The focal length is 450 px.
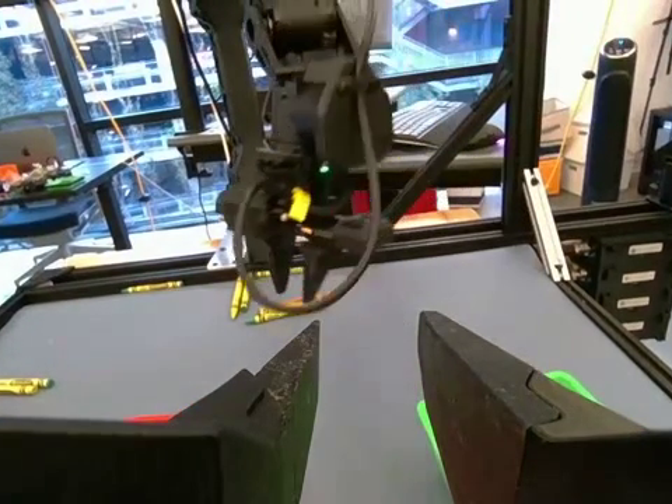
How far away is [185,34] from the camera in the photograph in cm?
98.9

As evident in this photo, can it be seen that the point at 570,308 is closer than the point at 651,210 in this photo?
Yes

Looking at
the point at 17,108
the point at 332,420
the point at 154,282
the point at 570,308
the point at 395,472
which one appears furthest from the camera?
the point at 17,108

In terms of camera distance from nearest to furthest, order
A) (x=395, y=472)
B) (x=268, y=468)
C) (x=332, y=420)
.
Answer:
(x=268, y=468) → (x=395, y=472) → (x=332, y=420)

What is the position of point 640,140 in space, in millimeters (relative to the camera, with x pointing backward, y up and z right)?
(-2884, 693, 1896)

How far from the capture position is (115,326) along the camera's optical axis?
56.1 cm

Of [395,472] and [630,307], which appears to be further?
[630,307]

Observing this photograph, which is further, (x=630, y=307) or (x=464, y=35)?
(x=464, y=35)

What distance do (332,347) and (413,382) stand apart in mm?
99

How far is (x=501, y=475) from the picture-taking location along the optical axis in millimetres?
66

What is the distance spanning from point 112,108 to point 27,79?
0.562m

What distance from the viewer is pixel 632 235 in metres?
0.637

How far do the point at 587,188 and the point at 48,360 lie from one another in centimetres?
207.7

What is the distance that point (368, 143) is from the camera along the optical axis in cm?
33.8

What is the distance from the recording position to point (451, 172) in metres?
0.861

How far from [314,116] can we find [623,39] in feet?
6.594

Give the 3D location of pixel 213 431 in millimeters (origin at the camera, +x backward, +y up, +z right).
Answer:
(-36, -15, -10)

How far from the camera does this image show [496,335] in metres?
0.469

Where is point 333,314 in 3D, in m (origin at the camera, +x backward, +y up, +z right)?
(-0.535, -0.074, -0.003)

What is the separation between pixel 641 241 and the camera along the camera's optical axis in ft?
2.098

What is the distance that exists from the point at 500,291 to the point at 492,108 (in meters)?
0.226

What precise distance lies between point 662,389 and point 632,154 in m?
3.025

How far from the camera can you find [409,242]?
2.150 ft
